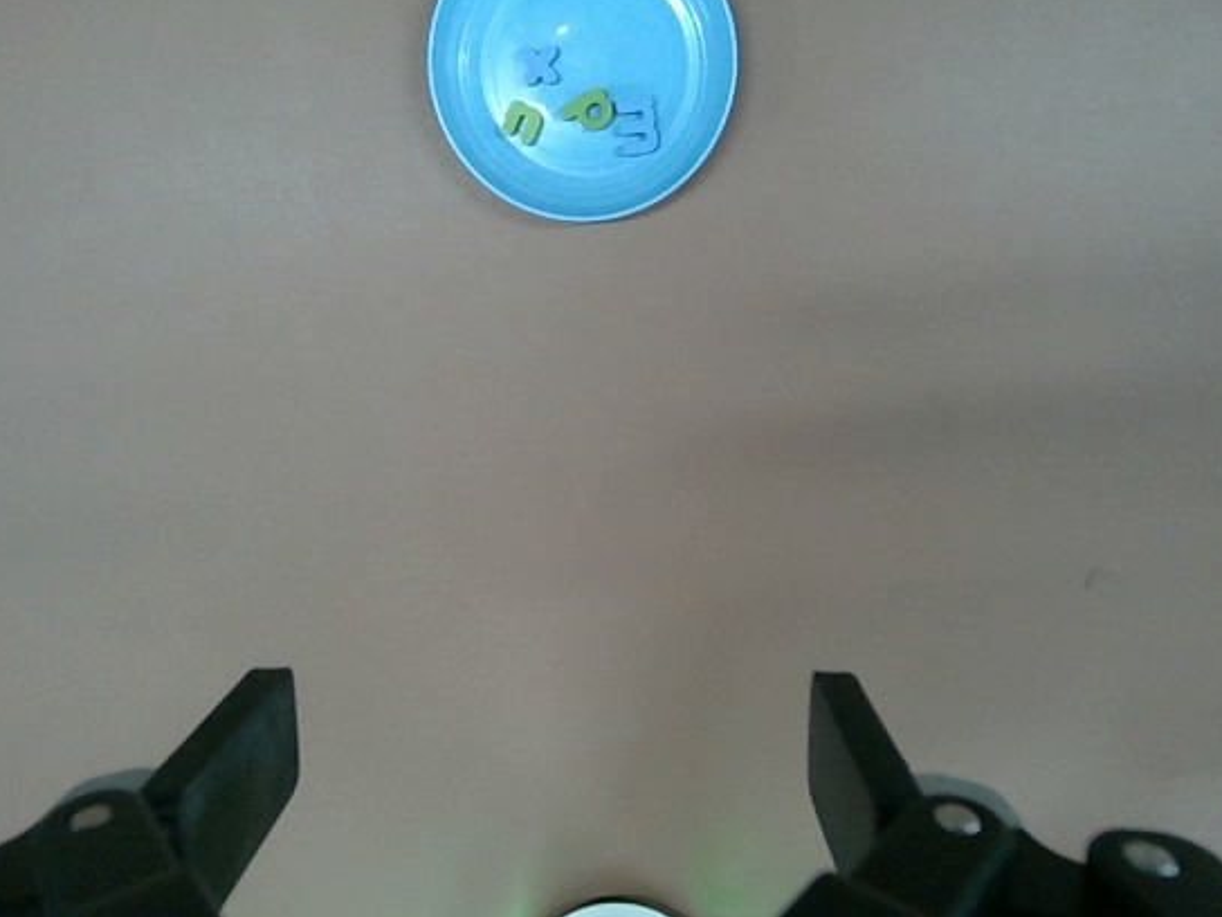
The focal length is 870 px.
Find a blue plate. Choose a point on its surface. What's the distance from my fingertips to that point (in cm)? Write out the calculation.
Where the fingertips would meet: pixel (552, 721), depth ≈ 16.4 cm
Blue plate: pixel (582, 32), depth ≈ 57.2 cm
Forward = object depth − fingertip depth = 57.2 − 16.4 = 40.8 cm
Right of the fingertips ≈ -0.6 cm
Down from the fingertips ≈ -29.9 cm
Total distance = √(forward² + right² + down²) = √(40.8² + (-0.6)² + (-29.9)²) = 50.6 cm
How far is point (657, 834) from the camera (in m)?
0.690
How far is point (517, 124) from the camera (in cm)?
58.2
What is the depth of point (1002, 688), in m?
0.665
